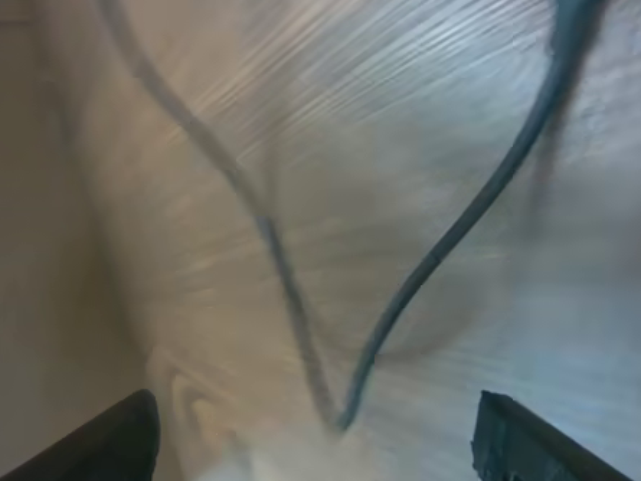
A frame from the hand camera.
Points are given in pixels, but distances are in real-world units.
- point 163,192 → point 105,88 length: 13 cm
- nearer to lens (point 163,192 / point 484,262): point 484,262
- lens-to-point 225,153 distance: 26 cm
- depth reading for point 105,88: 41 cm
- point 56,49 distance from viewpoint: 54 cm
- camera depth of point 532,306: 13 cm
